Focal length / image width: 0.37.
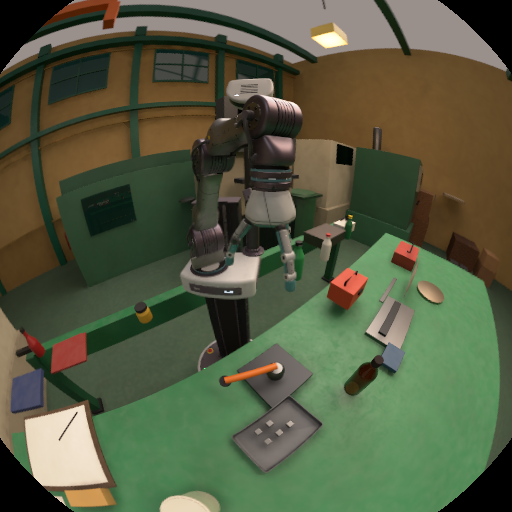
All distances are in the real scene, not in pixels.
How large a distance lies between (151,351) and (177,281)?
108.7cm

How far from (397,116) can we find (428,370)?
5376 millimetres

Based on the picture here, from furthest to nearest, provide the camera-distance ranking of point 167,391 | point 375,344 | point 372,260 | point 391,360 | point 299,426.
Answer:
point 372,260
point 375,344
point 391,360
point 167,391
point 299,426

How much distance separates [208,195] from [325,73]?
6.616 m

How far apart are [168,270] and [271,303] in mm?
1583

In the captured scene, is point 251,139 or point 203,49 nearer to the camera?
point 251,139

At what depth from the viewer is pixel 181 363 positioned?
1354 mm

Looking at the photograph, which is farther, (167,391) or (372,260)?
(372,260)

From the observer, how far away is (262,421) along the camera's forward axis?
0.403 meters

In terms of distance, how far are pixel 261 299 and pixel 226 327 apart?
1.088 metres

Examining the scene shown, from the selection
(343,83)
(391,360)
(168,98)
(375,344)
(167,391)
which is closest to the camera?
(167,391)

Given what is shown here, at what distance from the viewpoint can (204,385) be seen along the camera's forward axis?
50.7cm

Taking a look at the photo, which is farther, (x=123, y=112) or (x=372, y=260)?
(x=123, y=112)

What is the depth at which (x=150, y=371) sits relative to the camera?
4.058 ft

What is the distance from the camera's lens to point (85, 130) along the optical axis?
6.625ft

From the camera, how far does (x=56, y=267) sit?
2544mm

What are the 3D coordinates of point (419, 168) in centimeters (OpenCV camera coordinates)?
(266.3, -142.5, 202.8)

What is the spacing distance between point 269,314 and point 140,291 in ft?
5.521

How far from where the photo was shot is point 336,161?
265.7 cm

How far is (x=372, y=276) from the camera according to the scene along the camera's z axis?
1.006 meters

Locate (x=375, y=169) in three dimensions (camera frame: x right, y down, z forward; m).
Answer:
(2.083, -1.508, 2.604)

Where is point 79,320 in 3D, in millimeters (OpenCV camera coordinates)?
(-2237, 817, 1554)

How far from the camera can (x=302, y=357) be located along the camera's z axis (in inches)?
23.75
